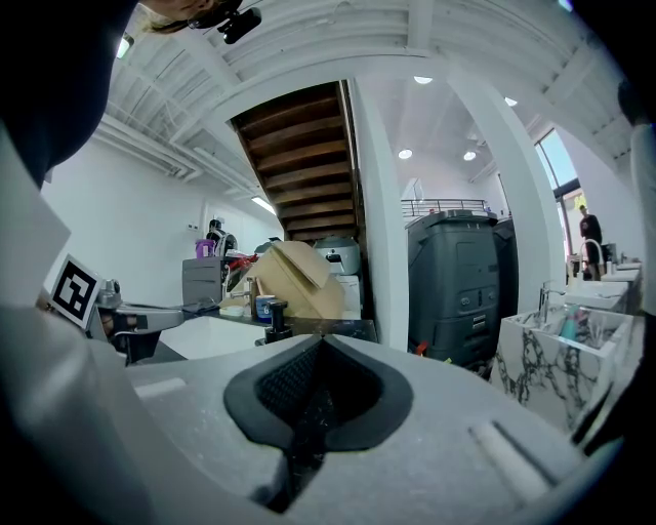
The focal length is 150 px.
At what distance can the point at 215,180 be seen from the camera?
2354 millimetres

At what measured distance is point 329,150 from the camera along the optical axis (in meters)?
1.523

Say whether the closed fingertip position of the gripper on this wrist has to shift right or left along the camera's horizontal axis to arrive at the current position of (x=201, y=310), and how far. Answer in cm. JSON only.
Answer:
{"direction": "left", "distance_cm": 57.5}

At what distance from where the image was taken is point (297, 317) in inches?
23.41

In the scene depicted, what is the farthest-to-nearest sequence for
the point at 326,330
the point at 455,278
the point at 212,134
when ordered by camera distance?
the point at 212,134 → the point at 455,278 → the point at 326,330

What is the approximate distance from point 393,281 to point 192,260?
1.340 metres

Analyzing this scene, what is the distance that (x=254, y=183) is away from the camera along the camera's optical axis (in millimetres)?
2435

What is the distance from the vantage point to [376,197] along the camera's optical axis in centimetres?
95.0

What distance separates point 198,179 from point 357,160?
8.733 feet

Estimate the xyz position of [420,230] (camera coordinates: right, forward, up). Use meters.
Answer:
(0.544, 0.810, 0.170)

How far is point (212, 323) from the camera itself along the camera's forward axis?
53.2cm

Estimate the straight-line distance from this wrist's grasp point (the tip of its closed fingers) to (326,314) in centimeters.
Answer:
52.2

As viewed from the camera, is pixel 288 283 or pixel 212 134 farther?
pixel 212 134

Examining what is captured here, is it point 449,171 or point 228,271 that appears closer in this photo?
point 228,271

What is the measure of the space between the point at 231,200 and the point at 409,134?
17.215ft

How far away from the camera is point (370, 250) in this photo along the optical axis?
1784 millimetres

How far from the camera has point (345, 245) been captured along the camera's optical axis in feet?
5.210

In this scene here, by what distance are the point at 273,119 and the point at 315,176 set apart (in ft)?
2.689

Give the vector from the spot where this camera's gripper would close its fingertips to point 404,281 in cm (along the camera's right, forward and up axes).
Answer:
(38.2, 59.3, -5.4)

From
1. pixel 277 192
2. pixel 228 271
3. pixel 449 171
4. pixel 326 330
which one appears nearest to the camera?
pixel 326 330

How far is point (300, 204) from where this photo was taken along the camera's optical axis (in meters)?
2.240

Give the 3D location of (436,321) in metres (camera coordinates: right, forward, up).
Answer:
(0.588, 0.699, -0.334)

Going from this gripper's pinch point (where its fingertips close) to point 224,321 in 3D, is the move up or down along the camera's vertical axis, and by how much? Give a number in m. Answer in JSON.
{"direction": "down", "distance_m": 0.194}

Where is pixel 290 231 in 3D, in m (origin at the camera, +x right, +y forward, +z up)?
(-0.626, 2.589, 0.486)

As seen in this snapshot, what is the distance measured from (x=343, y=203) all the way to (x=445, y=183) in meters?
4.739

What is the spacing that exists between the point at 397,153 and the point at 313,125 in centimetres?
461.6

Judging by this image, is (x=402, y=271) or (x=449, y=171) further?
(x=449, y=171)
